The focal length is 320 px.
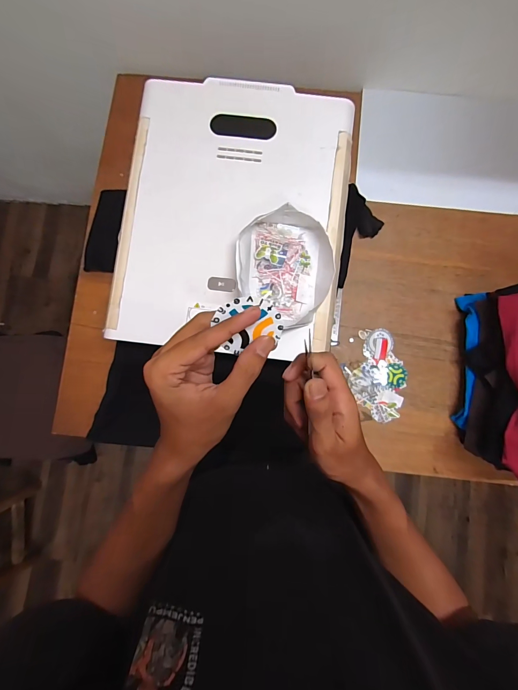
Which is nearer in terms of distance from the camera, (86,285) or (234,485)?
(234,485)

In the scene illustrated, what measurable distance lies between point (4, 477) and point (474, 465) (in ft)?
5.732

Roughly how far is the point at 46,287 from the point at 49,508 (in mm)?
1058

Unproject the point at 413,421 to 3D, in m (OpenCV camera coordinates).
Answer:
(0.338, 0.169, 0.702)

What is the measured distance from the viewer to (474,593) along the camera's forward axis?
4.616 ft

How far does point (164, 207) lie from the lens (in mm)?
589

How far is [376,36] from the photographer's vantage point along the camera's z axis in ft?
2.603

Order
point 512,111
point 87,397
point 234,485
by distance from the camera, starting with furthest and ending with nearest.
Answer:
point 512,111, point 87,397, point 234,485

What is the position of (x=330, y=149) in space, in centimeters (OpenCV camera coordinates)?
(13.0, -35.8, 58.7)

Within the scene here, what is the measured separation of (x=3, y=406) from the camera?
134.9cm

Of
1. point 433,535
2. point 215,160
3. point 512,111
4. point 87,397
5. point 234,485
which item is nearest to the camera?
point 234,485

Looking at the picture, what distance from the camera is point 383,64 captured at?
814mm

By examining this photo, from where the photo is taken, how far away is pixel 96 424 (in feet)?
2.282

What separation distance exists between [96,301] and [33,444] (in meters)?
1.142

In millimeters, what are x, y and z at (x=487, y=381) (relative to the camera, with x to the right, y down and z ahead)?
(452, 72, 633)

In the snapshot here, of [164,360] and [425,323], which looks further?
[425,323]

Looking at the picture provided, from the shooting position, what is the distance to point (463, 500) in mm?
1426

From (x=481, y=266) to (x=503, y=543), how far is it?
1.369 metres

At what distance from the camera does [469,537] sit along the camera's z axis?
55.87 inches

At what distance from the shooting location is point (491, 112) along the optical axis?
78.2 centimetres

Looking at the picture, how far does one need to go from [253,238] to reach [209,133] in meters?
0.225

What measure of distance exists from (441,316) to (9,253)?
195.5 cm

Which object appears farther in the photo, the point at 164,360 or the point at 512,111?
the point at 512,111
